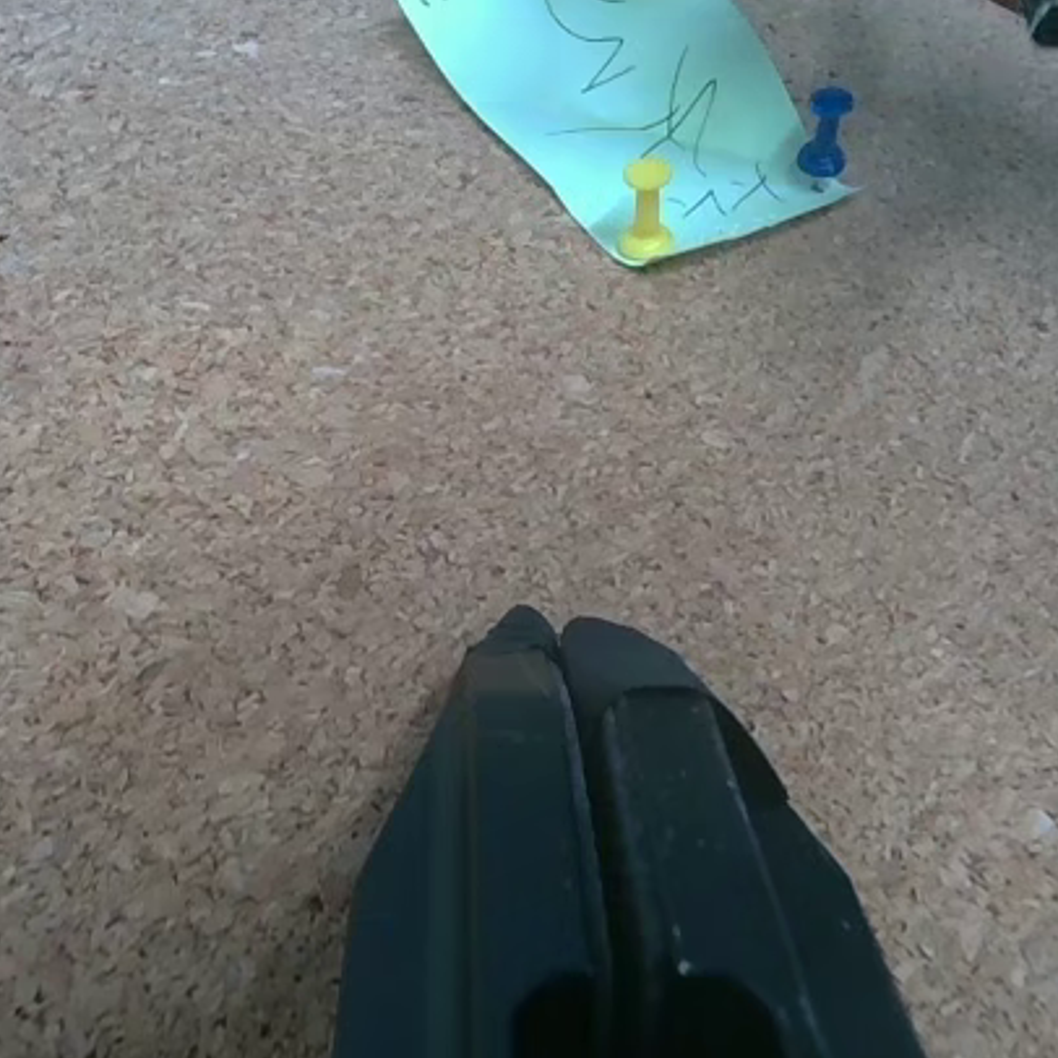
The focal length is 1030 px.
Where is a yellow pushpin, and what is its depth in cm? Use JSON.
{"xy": [647, 241], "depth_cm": 15.0}
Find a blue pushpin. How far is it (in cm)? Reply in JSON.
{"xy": [822, 157], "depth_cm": 16.6}
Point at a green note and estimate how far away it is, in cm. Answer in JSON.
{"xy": [600, 53], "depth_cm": 17.4}
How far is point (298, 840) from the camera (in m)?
0.09
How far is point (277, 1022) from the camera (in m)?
0.08
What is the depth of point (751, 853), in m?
0.07
